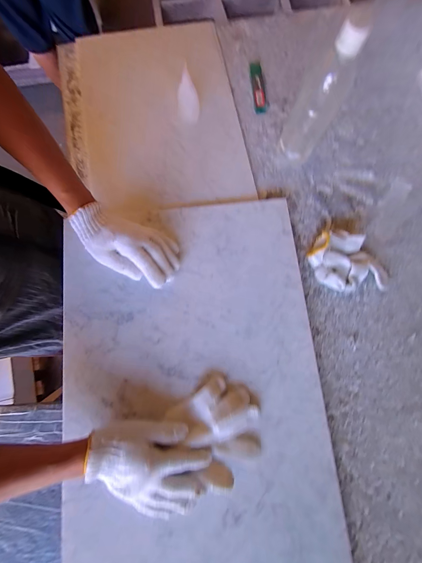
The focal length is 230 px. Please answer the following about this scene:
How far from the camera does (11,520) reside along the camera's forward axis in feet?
1.504

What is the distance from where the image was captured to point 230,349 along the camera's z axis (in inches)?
14.33

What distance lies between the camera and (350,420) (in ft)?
1.211

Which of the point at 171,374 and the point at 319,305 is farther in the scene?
the point at 319,305

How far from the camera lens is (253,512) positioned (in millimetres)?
325

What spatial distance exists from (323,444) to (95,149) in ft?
2.155

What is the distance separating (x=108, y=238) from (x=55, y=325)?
304 millimetres

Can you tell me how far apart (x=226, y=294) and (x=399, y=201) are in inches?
15.59

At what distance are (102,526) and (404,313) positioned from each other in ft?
1.897

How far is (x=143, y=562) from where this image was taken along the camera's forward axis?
310mm

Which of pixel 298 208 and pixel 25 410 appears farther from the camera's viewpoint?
pixel 25 410

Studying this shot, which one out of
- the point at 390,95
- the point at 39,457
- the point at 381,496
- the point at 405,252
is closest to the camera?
the point at 39,457

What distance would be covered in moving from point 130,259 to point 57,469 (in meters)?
0.272

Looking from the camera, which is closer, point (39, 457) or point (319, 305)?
point (39, 457)

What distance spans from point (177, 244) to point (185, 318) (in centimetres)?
12.5

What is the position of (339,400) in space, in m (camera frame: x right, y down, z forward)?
(0.214, 0.197, 0.375)

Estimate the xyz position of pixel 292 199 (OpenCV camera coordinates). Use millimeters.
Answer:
(158, -159, 435)

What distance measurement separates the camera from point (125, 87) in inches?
18.47

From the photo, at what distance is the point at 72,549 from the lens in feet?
1.014

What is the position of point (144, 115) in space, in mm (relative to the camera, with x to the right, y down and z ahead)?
(-134, -335, 457)

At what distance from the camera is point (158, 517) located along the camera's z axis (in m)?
0.311

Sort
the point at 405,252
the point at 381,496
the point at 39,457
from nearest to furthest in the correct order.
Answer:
the point at 39,457 → the point at 381,496 → the point at 405,252

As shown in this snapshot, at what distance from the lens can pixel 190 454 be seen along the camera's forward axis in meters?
0.315
